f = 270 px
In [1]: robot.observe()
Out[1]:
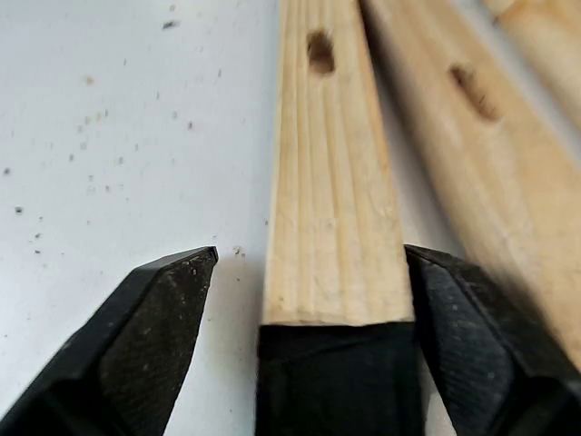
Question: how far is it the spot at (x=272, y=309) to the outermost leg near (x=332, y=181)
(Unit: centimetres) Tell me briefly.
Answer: About 4.5cm apart.

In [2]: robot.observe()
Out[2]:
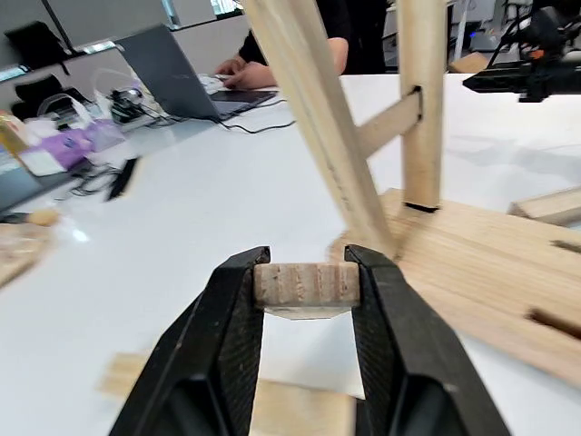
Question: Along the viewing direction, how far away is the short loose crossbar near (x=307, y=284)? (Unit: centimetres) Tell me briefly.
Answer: Roughly 8.1cm.

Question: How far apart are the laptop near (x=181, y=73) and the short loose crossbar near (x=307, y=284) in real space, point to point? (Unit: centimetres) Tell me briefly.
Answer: I'd say 84.2cm.

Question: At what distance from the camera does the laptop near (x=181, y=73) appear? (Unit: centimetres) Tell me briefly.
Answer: About 72.6cm.

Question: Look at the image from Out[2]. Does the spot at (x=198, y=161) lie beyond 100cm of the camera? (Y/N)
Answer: N

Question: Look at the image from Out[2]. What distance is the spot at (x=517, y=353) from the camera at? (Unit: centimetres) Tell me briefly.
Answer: Roughly 18.7cm.

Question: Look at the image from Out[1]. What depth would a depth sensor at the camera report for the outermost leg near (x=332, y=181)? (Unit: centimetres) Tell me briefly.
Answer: Depth: 9.1cm.

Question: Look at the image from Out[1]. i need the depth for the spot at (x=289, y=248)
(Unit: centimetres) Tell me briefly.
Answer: It's 8.5cm away.

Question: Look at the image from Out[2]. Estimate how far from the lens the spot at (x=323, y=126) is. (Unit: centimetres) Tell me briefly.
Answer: Somewhere near 17.0cm.

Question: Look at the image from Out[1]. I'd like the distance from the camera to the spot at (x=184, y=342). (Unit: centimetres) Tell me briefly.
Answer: Estimated at 7.5cm.

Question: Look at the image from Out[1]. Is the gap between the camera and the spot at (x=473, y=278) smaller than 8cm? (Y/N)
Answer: Y

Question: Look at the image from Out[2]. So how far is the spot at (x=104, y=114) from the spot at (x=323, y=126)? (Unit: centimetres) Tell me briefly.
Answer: Around 112.9cm, point to point.

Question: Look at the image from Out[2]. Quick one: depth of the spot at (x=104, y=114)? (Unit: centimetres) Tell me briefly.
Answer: I'd estimate 97.4cm.

